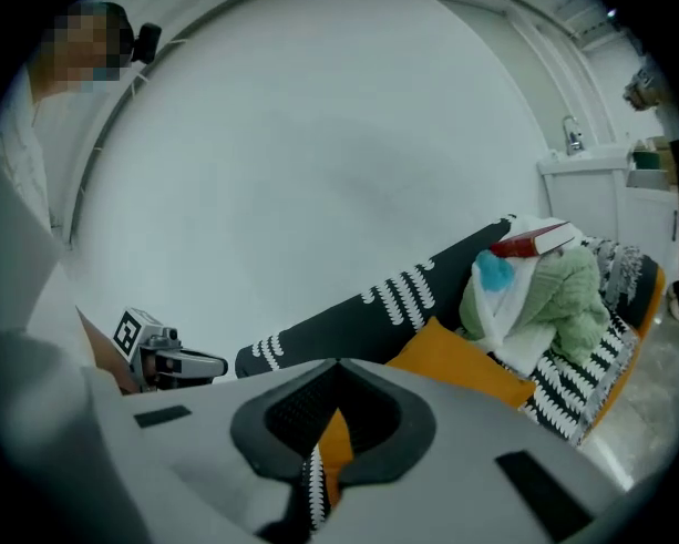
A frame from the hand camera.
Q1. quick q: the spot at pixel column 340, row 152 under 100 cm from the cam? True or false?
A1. true

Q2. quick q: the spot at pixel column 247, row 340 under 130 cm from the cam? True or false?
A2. true

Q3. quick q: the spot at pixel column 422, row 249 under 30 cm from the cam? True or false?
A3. false

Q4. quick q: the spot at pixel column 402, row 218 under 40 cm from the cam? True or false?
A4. false

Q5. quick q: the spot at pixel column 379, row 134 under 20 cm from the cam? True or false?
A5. false

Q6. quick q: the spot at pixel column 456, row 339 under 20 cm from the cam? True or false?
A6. false

